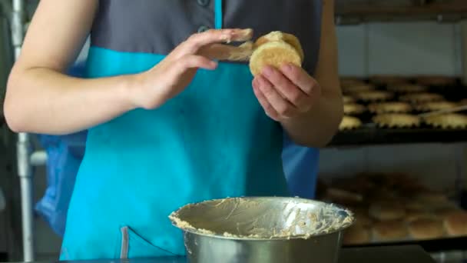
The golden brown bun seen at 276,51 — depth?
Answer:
129.2 cm.
